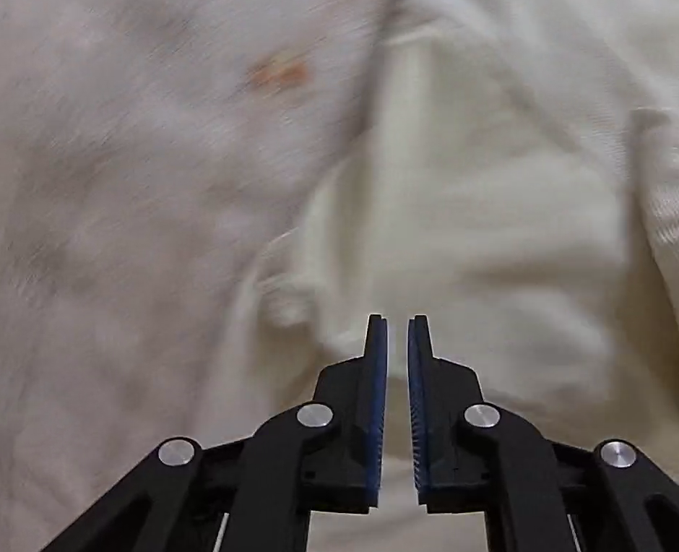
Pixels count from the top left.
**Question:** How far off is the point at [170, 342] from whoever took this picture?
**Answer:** Approx. 192 millimetres.

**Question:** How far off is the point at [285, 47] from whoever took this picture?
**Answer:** Approx. 199 millimetres.

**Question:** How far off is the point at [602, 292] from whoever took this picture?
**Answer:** Approx. 178 millimetres.

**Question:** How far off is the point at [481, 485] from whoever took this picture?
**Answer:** Approx. 67 millimetres.

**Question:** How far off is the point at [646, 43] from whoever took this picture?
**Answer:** Approx. 193 millimetres.

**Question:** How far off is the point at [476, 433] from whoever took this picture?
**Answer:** Approx. 74 millimetres.

